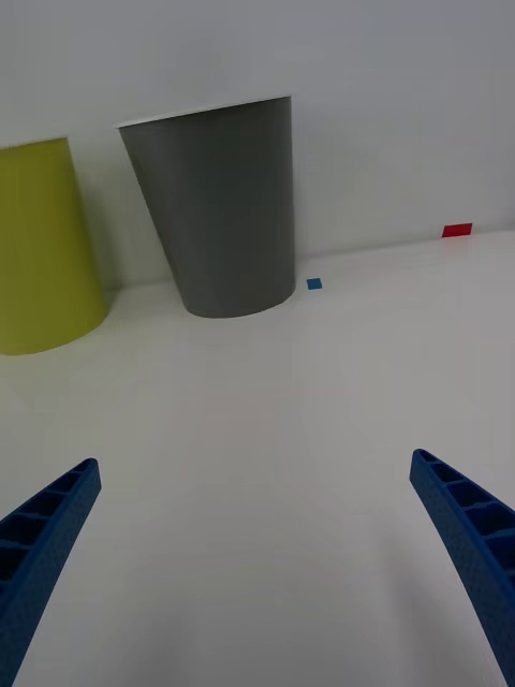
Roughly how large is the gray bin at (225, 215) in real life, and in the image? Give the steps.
Physical span ≈ 23.0 cm
Edges: (203, 110), (237, 316)
Span in the image = √((237 - 203)² + (316 - 110)²) = 209 px
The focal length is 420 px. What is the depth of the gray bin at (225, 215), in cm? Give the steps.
Distance from the camera = focal length · physical span / span in the image = 420 · 23.0 / 209 = 46.2 cm
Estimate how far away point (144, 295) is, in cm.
64.2
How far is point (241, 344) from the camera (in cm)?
46.3
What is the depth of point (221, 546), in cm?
25.0
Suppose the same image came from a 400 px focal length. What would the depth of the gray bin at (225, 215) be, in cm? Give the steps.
Distance from the camera = focal length · physical span / span in the image = 400 · 23.0 / 209 = 44.0 cm
